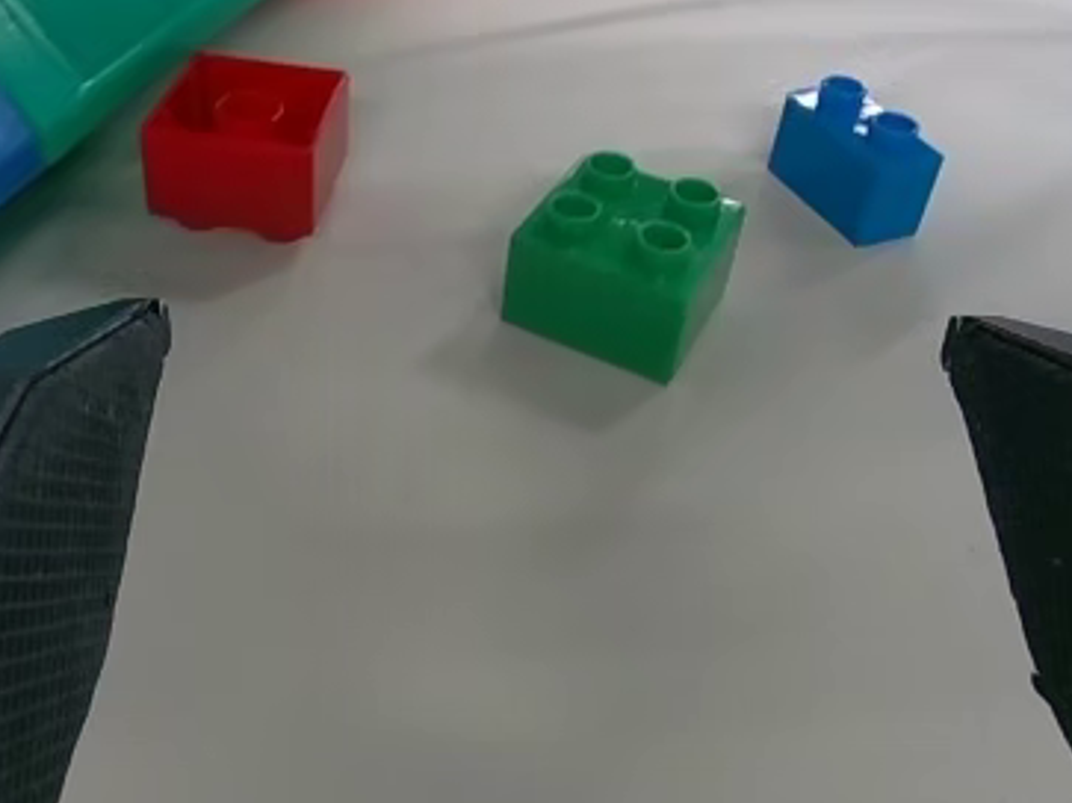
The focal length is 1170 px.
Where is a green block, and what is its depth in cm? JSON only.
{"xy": [618, 267], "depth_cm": 19.4}
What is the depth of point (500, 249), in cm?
22.7
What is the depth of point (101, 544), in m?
0.084
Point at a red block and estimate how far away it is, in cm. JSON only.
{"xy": [246, 143], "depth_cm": 21.0}
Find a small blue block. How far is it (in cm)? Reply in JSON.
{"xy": [854, 157], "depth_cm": 23.2}
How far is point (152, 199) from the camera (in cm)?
22.1
